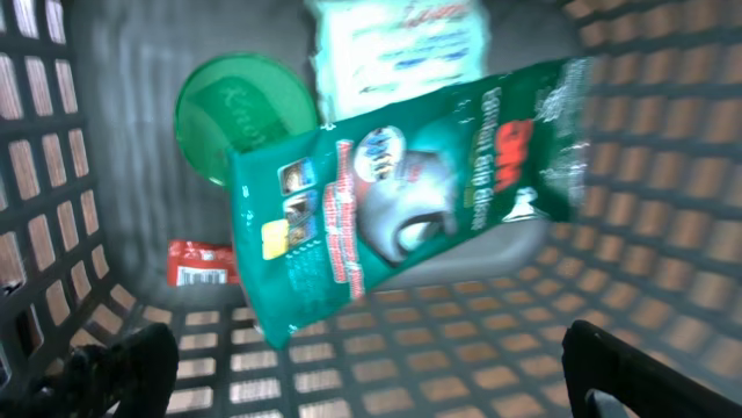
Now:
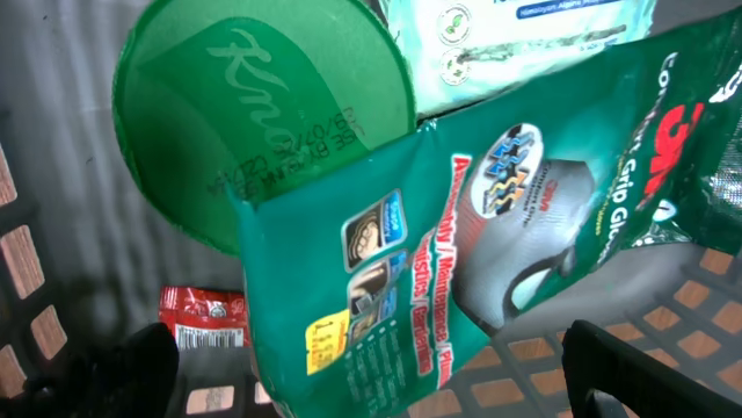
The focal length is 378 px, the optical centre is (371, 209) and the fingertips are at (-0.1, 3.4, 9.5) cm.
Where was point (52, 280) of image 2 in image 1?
[102, 229]
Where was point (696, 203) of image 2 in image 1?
[544, 189]
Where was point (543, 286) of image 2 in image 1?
[430, 238]
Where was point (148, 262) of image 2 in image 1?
[162, 223]
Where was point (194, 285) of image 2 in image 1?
[192, 239]
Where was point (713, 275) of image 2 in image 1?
[559, 241]
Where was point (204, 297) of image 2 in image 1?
[199, 247]
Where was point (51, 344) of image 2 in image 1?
[101, 269]
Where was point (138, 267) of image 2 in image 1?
[155, 226]
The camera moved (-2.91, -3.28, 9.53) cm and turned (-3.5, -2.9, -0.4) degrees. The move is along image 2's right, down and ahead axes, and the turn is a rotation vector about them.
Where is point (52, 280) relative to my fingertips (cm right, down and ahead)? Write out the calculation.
Same point in image 1: (102, 229)
Lens distortion: small
Without the rotation = (102, 229) rotated by (3.5, 2.9, 0.4) degrees = (130, 204)
Shift in x = 130 - 52 = 78 px
Pixels from centre = 130 - 371 = -241 px
Depth = (focal length * move right - pixels from centre * move ahead) / shift = (378 * (-2.91) - (-241) * 9.53) / 78 = (-1099.98 - (-2296.73)) / 78 = 1196.75 / 78 = 15.3 cm
Right of the camera ≈ -13.1 cm
Down from the camera ≈ 2.9 cm
Offset = (right, down, depth) - fingertips = (-13.1, 2.9, 15.3) - (-0.1, 3.4, 9.5) = (-13.0, -0.5, 5.8) cm
Between the fingers? no
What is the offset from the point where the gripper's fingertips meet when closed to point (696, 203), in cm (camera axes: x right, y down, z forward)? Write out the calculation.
Same point in image 1: (544, 189)
Lens distortion: small
Without the rotation = (544, 189) rotated by (3.5, 2.9, 0.4) degrees = (569, 166)
Shift in x = 569 - 696 = -127 px
Pixels from centre = 569 - 371 = 198 px
Depth = (focal length * move right - pixels from centre * move ahead) / shift = (378 * (-2.91) - 198 * 9.53) / (-127) = (-1099.98 - 1886.94) / (-127) = -2986.92 / (-127) = 23.5 cm
Right of the camera ≈ 20.5 cm
Down from the camera ≈ -0.4 cm
Offset = (right, down, depth) - fingertips = (20.5, -0.4, 23.5) - (-0.1, 3.4, 9.5) = (20.6, -3.8, 14.0) cm
Between the fingers? no
